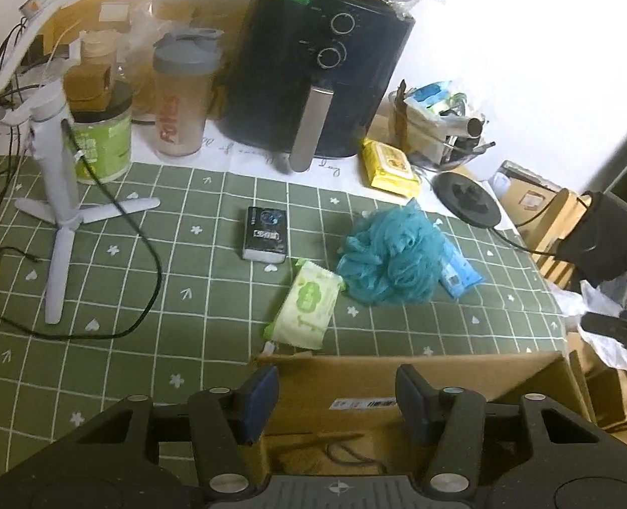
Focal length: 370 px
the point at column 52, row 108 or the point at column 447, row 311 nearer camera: point at column 52, row 108
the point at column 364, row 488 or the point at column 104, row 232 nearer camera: point at column 364, row 488
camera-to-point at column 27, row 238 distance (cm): 37.0
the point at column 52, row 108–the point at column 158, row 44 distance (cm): 20.6
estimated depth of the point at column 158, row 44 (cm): 40.3
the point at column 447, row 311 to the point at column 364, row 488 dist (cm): 47.2
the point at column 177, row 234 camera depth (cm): 44.5
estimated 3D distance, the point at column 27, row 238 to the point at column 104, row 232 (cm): 11.1
